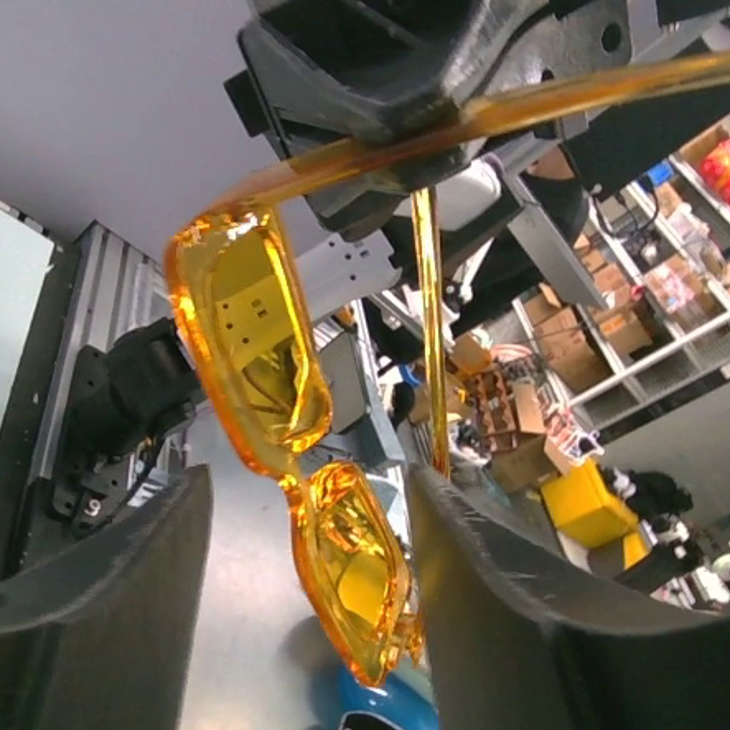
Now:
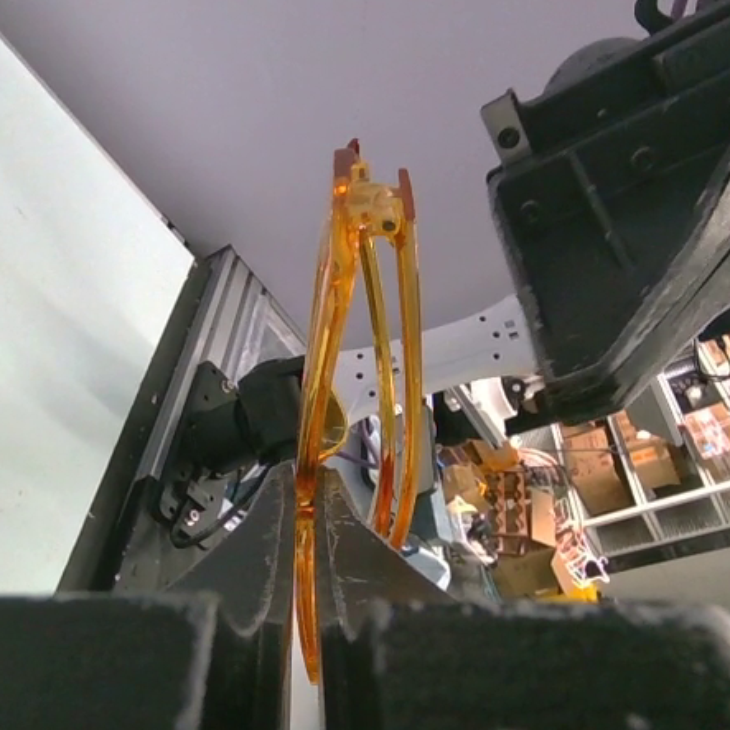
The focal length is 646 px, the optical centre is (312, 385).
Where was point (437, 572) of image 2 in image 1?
[390, 493]
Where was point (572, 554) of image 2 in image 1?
[564, 436]
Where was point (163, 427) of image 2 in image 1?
[48, 424]
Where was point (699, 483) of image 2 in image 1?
[670, 338]
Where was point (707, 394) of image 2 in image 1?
[662, 249]
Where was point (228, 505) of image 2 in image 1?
[132, 484]
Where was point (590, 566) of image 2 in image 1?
[583, 442]
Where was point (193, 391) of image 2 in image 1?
[76, 379]
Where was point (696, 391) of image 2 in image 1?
[651, 249]
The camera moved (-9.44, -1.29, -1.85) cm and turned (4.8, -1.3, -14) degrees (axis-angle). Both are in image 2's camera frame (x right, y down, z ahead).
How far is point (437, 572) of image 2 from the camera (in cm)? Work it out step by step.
In image 1: (390, 493)
Lens distortion: small
Corrected for the turn = (390, 493) rotated by (-4.8, 1.3, 14) degrees = (371, 567)
Parallax in x = 371 - 437 = -66 px
Pixels from centre = 371 - 312 = 59 px
Depth = (focal length * move right - pixels from centre * move ahead) / parallax = (646 * (-9.44) - 59 * (-1.85)) / (-66) = (-6098.24 - (-109.15)) / (-66) = -5989.09 / (-66) = 90.7 cm
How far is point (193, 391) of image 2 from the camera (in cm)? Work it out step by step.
In image 1: (76, 379)
Lens distortion: small
Corrected for the turn = (76, 379) rotated by (-4.8, 1.3, 14) degrees = (94, 378)
Parallax in x = 94 - 193 = -99 px
Pixels from centre = 94 - 312 = -218 px
Depth = (focal length * move right - pixels from centre * move ahead) / parallax = (646 * (-9.44) - (-218) * (-1.85)) / (-99) = (-6098.24 - 403.3) / (-99) = -6501.54 / (-99) = 65.7 cm
